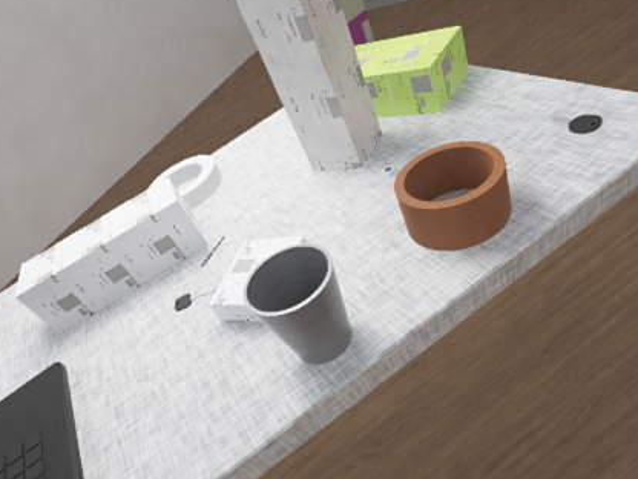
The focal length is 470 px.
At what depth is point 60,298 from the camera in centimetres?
53.3

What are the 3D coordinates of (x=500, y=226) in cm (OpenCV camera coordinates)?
(15.4, -1.0, 40.8)

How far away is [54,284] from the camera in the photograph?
523 mm

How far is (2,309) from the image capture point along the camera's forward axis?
660mm

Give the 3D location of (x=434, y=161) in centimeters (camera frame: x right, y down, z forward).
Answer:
(10.7, -7.1, 45.3)

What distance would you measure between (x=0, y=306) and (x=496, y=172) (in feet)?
2.23

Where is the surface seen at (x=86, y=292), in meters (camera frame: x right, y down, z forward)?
(-0.270, 0.062, 0.541)

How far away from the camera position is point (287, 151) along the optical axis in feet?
2.23

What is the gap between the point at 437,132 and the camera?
56.5 centimetres

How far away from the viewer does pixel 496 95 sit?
0.58 meters

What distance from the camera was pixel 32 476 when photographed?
1.244ft

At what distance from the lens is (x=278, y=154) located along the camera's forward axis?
684mm

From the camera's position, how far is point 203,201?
664 mm
